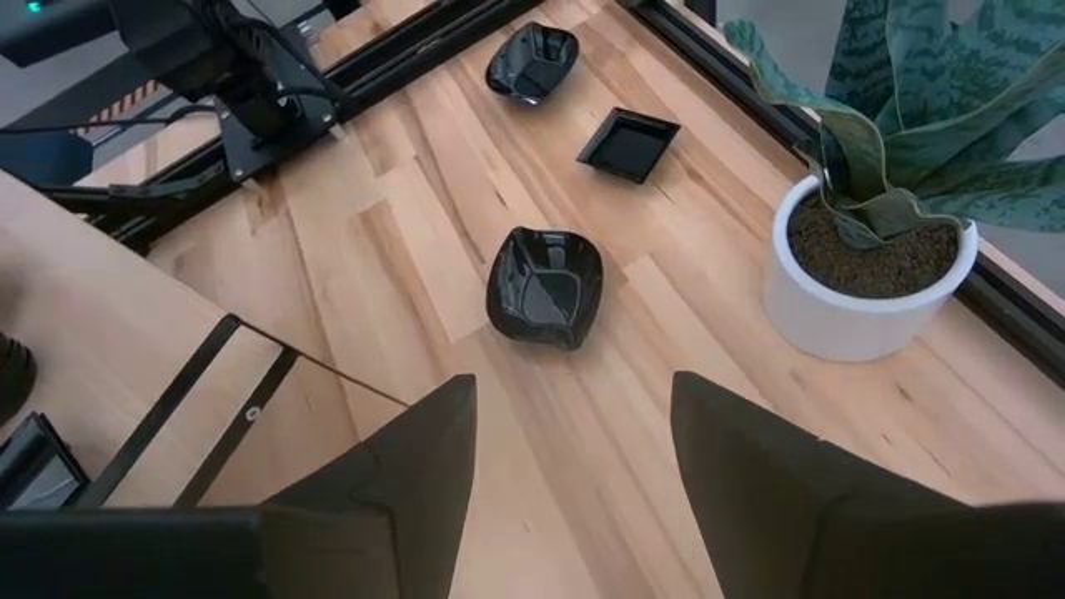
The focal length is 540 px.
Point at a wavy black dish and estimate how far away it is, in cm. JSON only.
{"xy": [544, 282], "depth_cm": 37.6}
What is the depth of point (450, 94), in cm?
54.4
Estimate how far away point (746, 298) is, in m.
0.361
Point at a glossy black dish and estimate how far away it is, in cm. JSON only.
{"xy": [623, 152], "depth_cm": 43.9}
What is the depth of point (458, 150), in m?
0.504
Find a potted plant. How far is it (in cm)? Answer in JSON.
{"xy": [944, 90], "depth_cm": 21.7}
